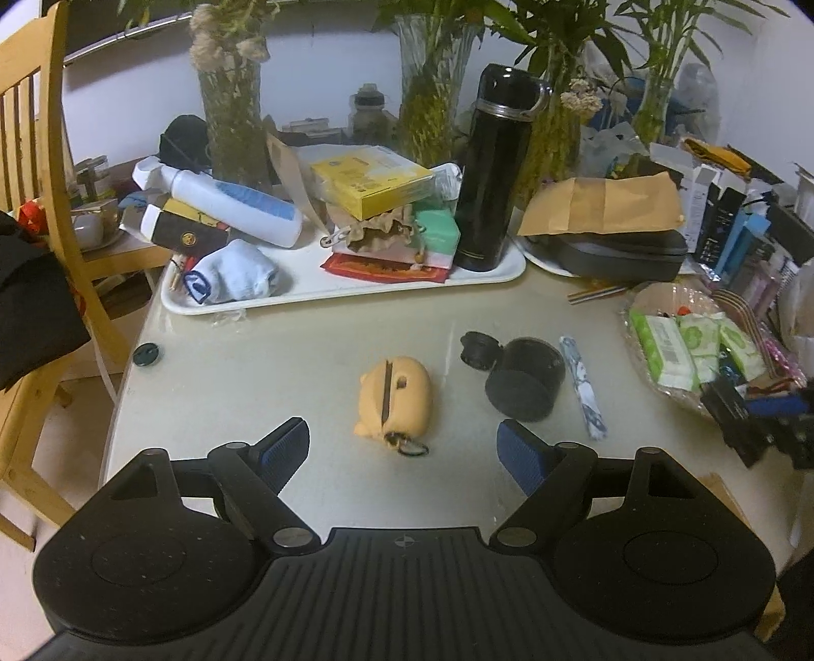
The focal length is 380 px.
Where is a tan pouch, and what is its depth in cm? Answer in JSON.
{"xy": [393, 399], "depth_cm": 25.7}
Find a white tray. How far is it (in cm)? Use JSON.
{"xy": [306, 295], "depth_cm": 36.3}
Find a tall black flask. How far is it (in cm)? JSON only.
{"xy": [496, 173], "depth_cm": 36.2}
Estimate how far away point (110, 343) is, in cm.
55.7
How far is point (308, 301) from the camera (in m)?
0.384
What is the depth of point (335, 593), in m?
0.046
